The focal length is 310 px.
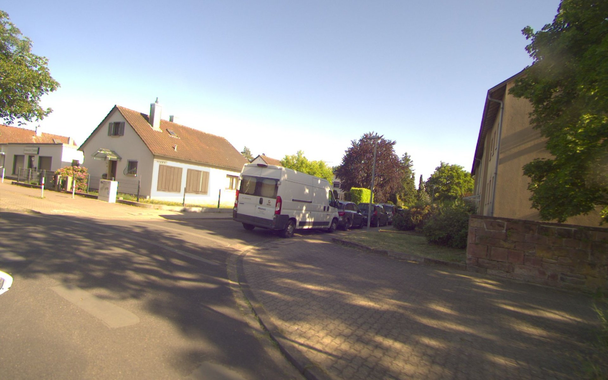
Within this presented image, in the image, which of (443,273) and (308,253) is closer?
(443,273)

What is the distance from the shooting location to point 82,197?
58.7 feet

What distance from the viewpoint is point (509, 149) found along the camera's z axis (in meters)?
14.3

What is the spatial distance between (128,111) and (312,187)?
1725 centimetres

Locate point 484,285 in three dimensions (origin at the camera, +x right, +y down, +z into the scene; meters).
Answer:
(3.88, 1.82, 6.77)

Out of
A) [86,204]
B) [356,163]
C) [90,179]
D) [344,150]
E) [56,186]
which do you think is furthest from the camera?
[344,150]

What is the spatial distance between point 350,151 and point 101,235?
4522 centimetres

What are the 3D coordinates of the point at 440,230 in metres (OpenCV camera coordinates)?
(4.62, 1.04, 10.65)

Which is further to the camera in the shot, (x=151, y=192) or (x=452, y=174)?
(x=452, y=174)

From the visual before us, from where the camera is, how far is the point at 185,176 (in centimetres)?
2237

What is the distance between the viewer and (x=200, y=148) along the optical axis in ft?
81.2

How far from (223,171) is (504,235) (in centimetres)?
2120

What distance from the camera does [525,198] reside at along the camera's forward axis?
1390 cm

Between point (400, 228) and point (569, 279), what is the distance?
10.5 meters

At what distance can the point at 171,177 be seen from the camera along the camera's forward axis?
2122cm

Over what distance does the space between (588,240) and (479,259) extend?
7.01ft

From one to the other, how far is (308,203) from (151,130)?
15454 mm

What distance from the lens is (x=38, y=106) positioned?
15088 millimetres

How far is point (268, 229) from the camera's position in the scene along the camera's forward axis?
11112 mm

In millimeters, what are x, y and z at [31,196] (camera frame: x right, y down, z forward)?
(-13930, -87, 15911)

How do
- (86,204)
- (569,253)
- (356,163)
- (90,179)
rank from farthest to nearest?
(356,163), (90,179), (86,204), (569,253)

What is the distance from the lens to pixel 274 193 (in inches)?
429

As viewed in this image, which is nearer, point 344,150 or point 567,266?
point 567,266
